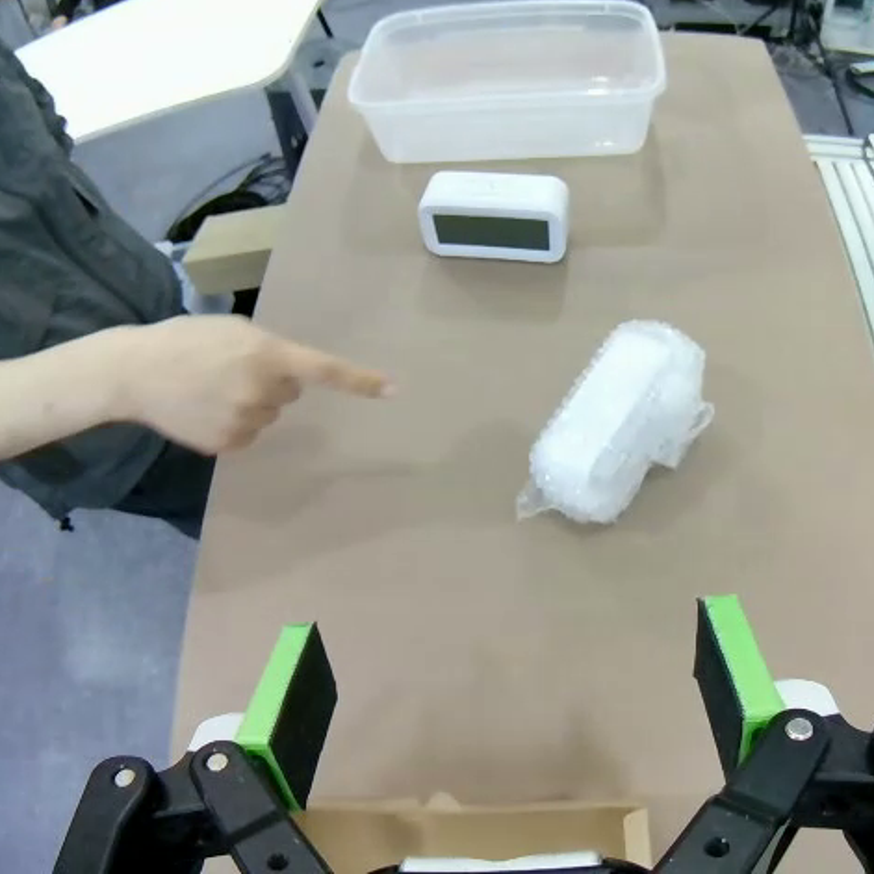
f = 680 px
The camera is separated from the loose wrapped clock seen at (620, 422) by 18.1 in.
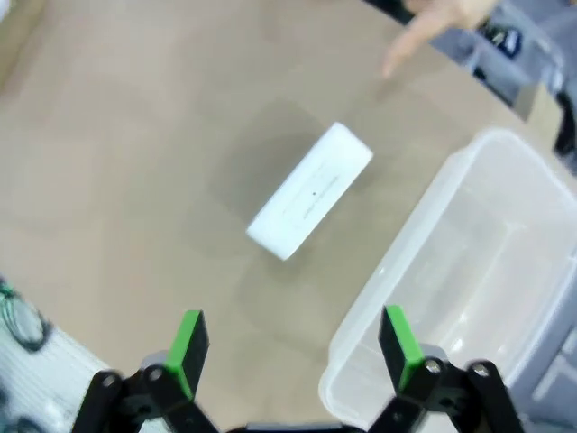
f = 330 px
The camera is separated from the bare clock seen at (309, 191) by 11.6 in.
